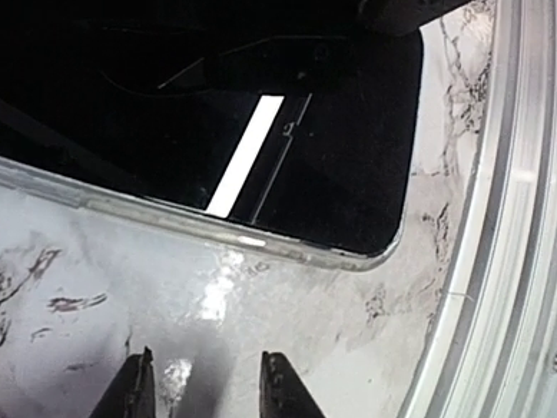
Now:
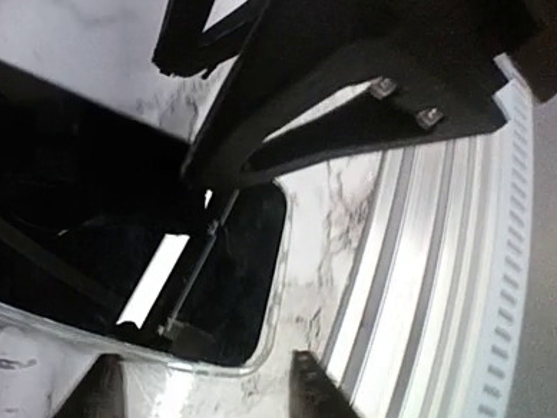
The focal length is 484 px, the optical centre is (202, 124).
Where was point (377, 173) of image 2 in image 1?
[490, 43]
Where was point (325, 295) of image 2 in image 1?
[452, 187]
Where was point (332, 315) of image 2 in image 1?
[459, 212]
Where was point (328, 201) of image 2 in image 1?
[447, 72]
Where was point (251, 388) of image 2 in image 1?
[376, 308]
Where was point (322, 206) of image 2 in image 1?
[442, 78]
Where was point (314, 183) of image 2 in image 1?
[433, 50]
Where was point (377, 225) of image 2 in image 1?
[494, 106]
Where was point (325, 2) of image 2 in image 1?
moved
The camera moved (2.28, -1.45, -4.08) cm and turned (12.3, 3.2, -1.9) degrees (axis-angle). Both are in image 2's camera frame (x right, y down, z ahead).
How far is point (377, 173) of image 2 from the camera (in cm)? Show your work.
In image 1: (490, 43)
Lens distortion: too large to triangulate
Estimated depth ≈ 21.4 cm
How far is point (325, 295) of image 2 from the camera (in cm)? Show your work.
In image 1: (452, 187)
Lens distortion: too large to triangulate
Estimated depth ≈ 17.8 cm
